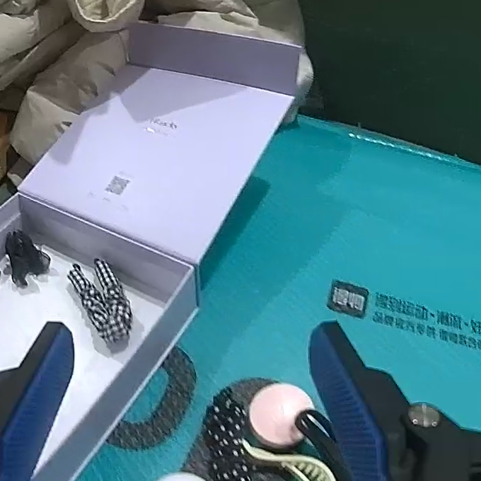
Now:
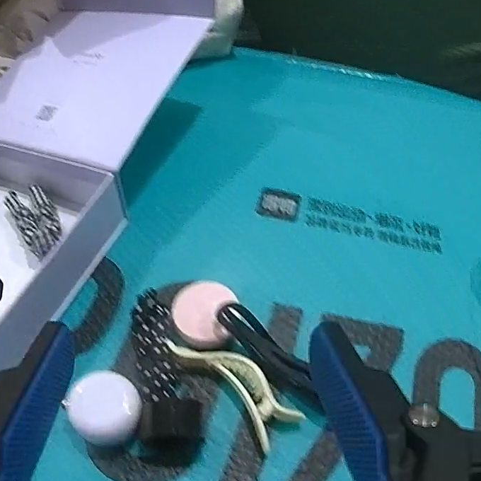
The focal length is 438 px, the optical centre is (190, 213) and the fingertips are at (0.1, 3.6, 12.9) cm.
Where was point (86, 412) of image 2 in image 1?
out of view
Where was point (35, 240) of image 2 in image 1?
[106, 327]
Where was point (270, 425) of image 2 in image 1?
out of view
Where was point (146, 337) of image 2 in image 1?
[223, 437]
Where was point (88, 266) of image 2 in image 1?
[159, 356]
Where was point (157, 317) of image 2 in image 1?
[234, 418]
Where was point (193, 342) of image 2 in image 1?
[268, 444]
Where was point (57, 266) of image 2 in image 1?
[135, 362]
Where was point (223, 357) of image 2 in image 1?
[297, 460]
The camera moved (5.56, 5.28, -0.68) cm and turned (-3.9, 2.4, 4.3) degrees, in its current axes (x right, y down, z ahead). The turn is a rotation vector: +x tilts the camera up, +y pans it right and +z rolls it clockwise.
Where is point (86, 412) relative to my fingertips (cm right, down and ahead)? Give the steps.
Same point in image 1: out of view, so can't triangulate
Estimated depth: about 25.3 cm
Right of the camera: about -6.6 cm
Down from the camera: about 12.6 cm
From the fingertips = (right, down, depth) - fingertips = (-6.6, 12.6, 25.3) - (0.1, 3.6, 12.9) = (-6.7, 9.0, 12.4) cm
Between the fingers? no
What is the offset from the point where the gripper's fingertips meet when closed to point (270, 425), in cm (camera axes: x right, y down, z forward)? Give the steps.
Same point in image 1: out of view, so can't triangulate
Estimated depth: about 27.5 cm
Right of the camera: about 5.6 cm
Down from the camera: about 14.7 cm
From the fingertips = (right, down, depth) - fingertips = (5.6, 14.7, 27.5) - (0.1, 3.6, 12.9) = (5.5, 11.1, 14.6) cm
Between the fingers? no
